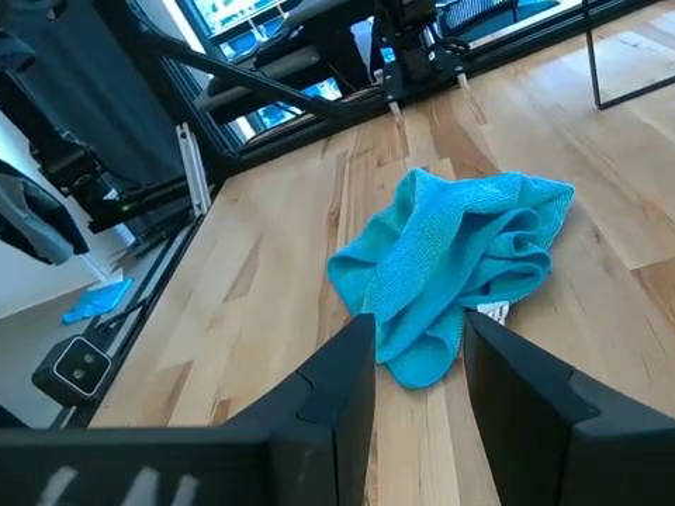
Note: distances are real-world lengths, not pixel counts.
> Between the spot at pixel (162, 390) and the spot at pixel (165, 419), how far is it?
approximately 37 mm
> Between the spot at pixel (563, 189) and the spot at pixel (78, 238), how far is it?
approximately 3104 mm
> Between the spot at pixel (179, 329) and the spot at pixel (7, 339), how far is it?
approximately 3260 mm
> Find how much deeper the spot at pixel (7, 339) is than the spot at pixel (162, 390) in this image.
approximately 2668 mm
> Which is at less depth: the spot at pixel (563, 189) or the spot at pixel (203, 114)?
the spot at pixel (563, 189)
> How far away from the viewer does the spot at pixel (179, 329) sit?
approximately 474 mm
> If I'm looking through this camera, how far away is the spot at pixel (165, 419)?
approximately 373 mm
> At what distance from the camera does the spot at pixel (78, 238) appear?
approximately 2909 mm
